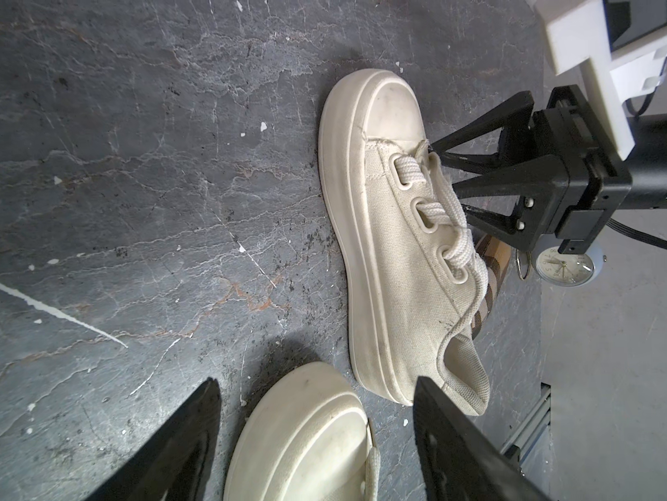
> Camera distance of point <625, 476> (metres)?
0.585 meters.
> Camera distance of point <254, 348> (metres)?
0.187 meters.
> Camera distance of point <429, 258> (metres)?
0.195 meters.
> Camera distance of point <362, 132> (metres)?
0.190 meters.
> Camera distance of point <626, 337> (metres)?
0.566 meters.
